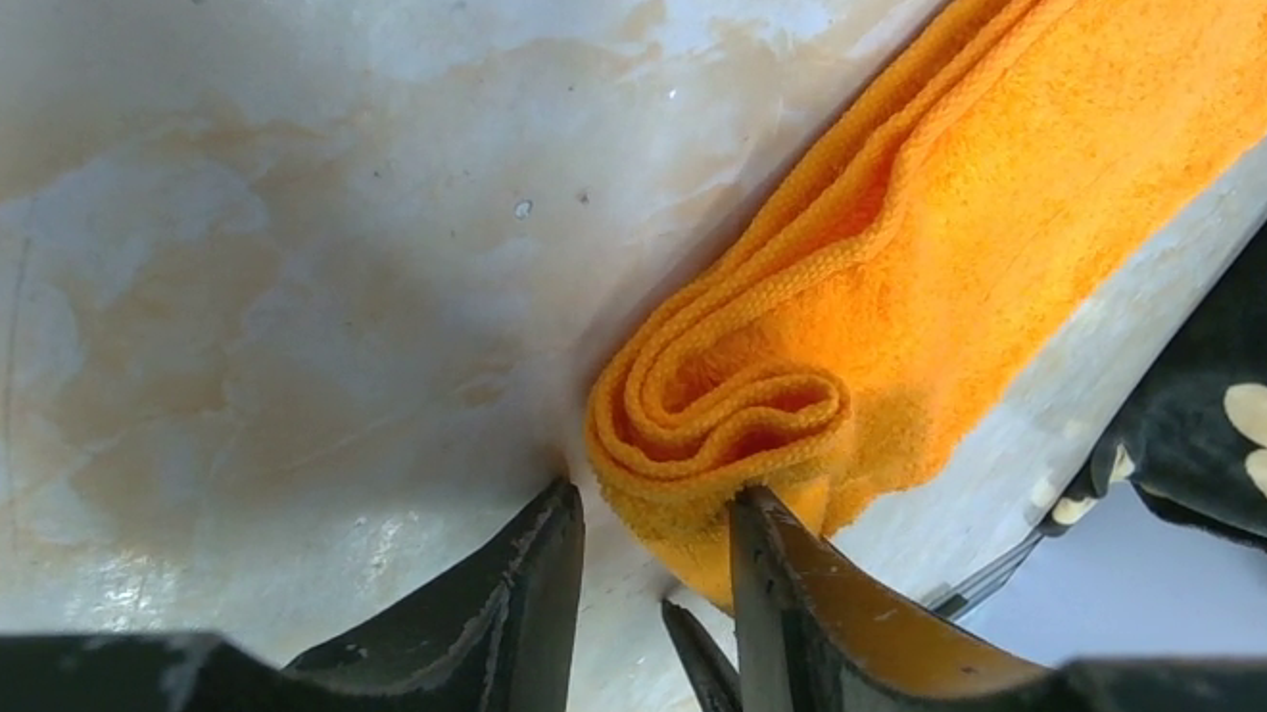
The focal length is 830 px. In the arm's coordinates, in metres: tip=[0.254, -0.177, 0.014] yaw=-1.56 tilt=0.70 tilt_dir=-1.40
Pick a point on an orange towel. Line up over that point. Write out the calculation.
Orange towel: at (1123, 52)
Going straight down, the gripper lands at: (648, 495)
Offset right in the image ≈ 0.113 m
Offset up in the image ≈ 0.055 m
Image right, in the arm's axes = (cos(yaw), sin(yaw)) = (cos(-1.56), sin(-1.56)) = (0.011, -1.000)
Image up, in the arm's axes = (-sin(yaw), cos(yaw)) = (1.000, 0.011)
Move = offset right · image right + offset up · image up = 0.113 · (0.011, -1.000) + 0.055 · (1.000, 0.011) = (0.056, -0.112) m
New position = tip + move = (0.254, -0.177) + (0.056, -0.112) = (0.310, -0.289) m
Distance to move = √(0.056² + (-0.112)²) = 0.125 m
Lined up already (within 0.02 m)? 0.125 ≥ 0.02, so no
